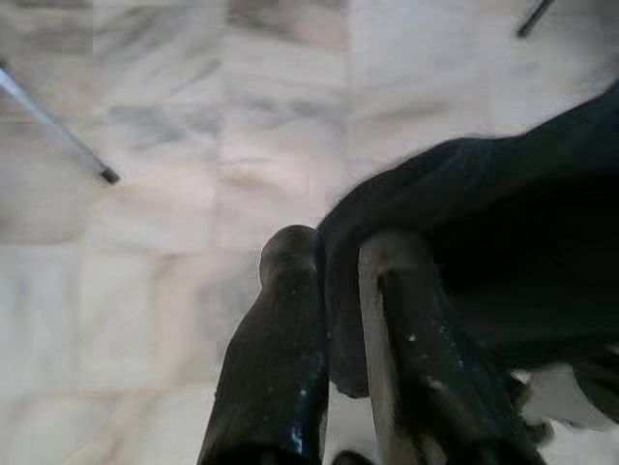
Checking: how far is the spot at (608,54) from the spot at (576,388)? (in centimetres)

87.4

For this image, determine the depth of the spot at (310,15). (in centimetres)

90.2

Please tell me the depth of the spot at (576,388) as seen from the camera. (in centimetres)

36.0

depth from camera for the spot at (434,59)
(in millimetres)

863

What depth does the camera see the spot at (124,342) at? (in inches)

26.6

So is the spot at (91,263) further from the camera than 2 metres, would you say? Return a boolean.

false

